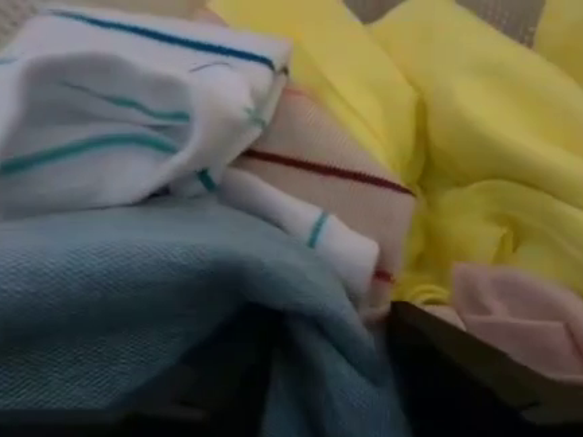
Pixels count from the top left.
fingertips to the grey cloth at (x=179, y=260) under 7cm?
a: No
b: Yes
b

